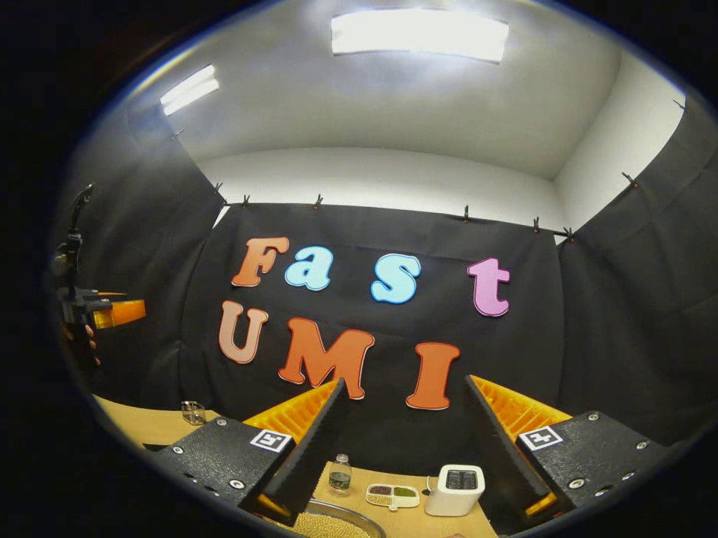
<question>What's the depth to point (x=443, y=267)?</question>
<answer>About 0.767 m</answer>
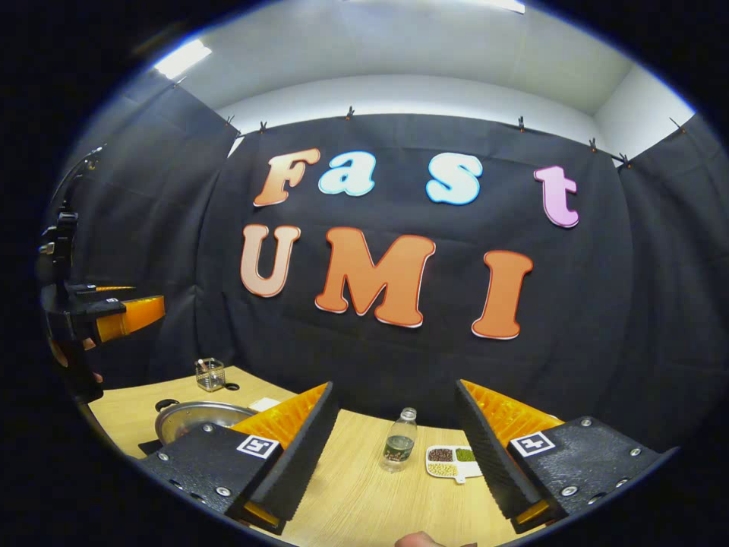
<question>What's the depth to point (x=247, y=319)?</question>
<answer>About 0.937 m</answer>
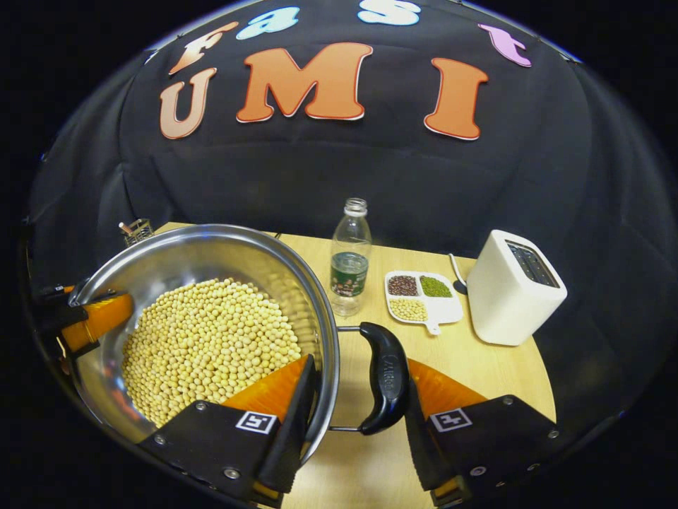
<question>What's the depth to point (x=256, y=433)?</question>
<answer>About 0.051 m</answer>
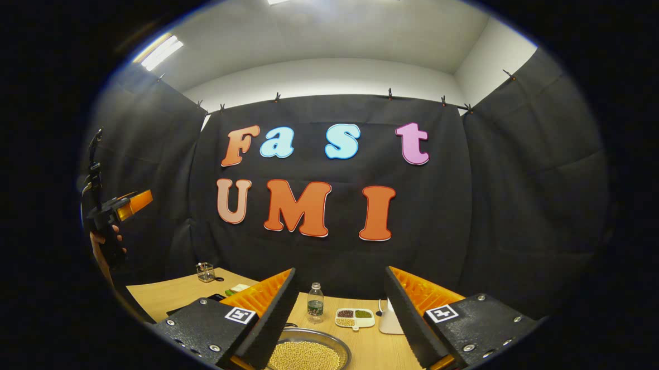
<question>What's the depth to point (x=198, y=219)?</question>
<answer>About 0.841 m</answer>
